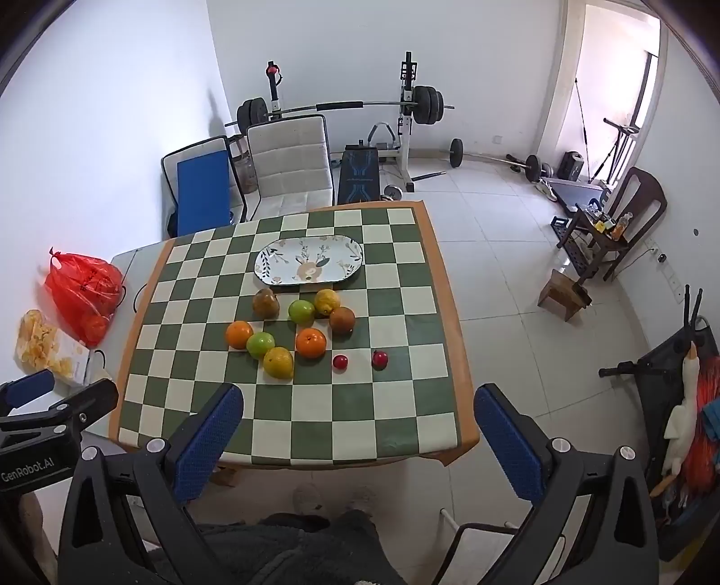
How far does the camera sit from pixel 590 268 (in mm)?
1400

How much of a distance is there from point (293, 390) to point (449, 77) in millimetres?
2566

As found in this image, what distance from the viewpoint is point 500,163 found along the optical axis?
241.6 cm

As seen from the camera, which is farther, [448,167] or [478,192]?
[448,167]

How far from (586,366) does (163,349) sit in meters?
1.975

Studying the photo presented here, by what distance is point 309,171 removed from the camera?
1.292m

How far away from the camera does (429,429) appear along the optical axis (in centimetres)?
47.5

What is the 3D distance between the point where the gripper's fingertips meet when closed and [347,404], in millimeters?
410

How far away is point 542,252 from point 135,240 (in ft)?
8.162

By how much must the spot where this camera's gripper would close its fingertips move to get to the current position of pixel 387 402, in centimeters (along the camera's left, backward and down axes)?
(-5.6, -38.0, 14.9)

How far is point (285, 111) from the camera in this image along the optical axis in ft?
5.413

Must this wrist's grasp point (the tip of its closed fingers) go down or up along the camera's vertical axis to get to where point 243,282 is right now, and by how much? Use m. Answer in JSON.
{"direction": "up", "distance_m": 0.096}

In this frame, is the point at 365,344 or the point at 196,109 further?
the point at 196,109

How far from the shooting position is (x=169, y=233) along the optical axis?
121.8 centimetres

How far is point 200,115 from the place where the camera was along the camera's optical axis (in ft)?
4.477

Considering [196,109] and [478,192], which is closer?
[196,109]

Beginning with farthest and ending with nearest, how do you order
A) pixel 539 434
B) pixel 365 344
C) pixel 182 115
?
pixel 182 115 → pixel 365 344 → pixel 539 434

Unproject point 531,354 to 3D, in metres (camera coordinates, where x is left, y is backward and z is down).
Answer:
(-0.944, -1.278, 0.267)

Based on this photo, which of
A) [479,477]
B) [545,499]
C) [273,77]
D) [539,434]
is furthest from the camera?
[273,77]

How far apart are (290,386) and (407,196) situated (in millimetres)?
1862

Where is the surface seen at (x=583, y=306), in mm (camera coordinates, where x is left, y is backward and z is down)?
(-1314, -1222, 3)

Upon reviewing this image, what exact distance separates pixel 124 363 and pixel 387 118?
8.064ft

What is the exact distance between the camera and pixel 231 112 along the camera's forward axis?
1.815m

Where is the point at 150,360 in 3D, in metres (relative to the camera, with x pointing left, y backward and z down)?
(0.536, -0.560, 0.141)

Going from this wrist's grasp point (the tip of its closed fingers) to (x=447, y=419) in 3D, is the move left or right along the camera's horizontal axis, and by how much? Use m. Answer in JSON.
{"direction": "right", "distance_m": 0.172}

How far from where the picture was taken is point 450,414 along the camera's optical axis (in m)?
0.487

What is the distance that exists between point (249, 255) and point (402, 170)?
187.3cm
